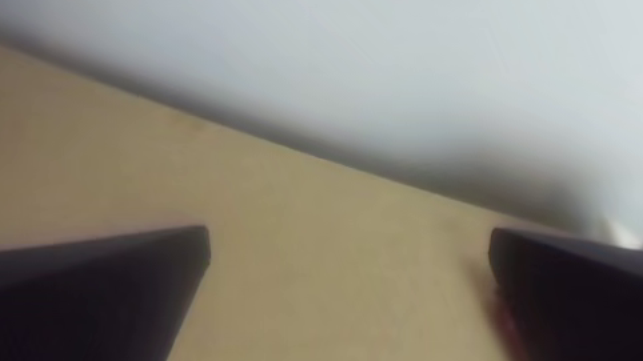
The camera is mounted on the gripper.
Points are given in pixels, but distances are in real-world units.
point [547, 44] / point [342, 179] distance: 10.9 inches
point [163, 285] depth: 3.5 inches
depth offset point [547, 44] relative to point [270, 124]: -7.7 inches
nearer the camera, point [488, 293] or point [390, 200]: point [488, 293]
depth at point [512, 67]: 19.1 inches
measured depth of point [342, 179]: 18.9 inches
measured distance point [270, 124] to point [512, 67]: 13.4 inches
